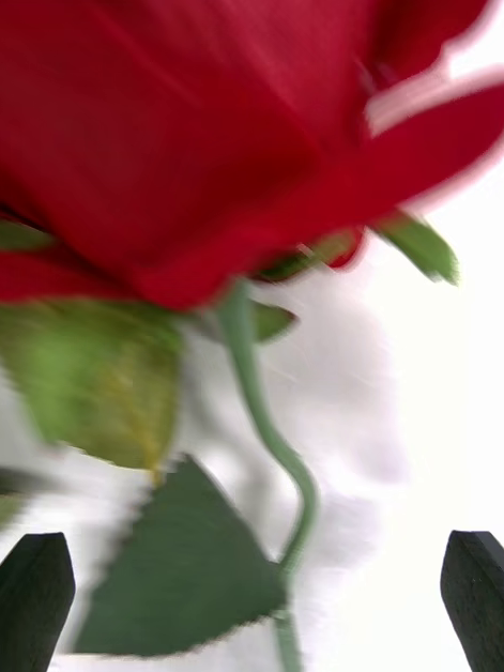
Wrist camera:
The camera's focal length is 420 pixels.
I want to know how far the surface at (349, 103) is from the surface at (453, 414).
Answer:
8.7 cm
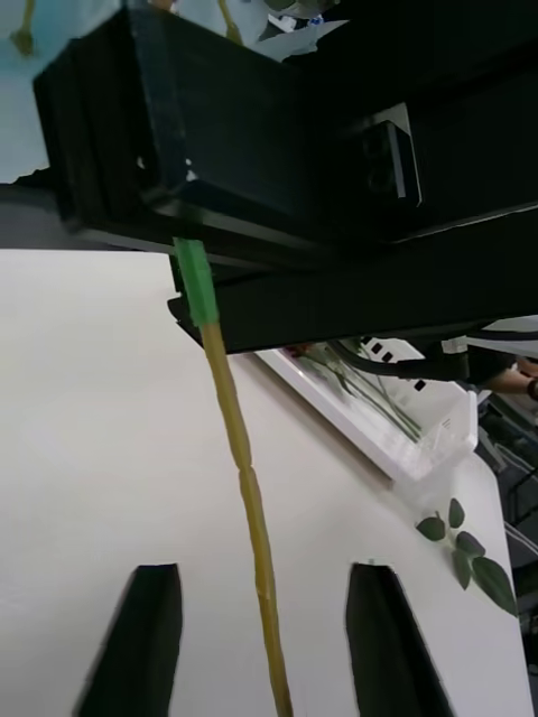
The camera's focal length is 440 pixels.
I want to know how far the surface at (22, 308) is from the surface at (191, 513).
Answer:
26.6 cm
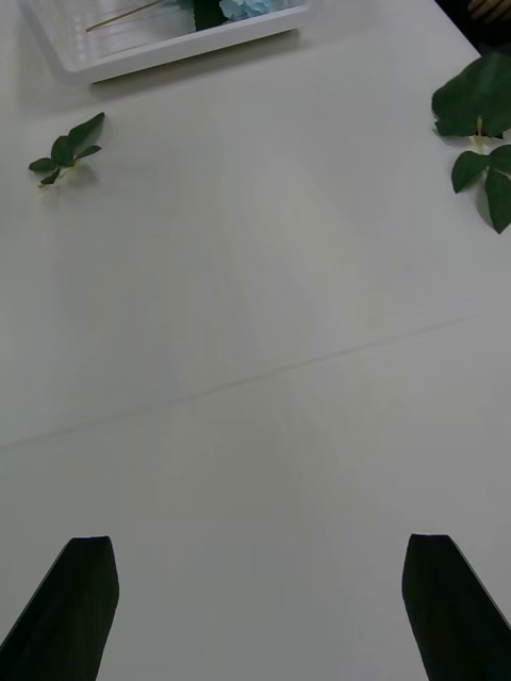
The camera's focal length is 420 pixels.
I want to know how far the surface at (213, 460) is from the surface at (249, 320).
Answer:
13.1 cm
